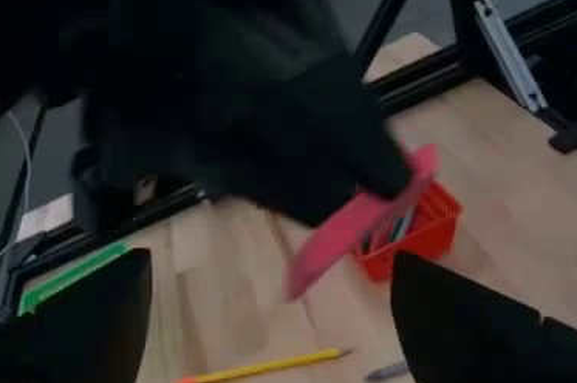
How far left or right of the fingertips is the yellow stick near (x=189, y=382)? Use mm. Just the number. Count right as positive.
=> -57
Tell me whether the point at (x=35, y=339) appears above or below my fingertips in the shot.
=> below
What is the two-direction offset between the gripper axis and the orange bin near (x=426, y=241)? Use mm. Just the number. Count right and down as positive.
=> +171, +153
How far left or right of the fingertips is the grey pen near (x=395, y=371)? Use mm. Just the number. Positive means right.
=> +128
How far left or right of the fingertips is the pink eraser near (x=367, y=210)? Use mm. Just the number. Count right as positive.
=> +20
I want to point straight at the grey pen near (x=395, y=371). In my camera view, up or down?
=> down
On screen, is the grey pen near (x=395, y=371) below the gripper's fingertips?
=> yes
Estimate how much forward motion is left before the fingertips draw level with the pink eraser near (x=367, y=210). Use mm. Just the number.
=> 11
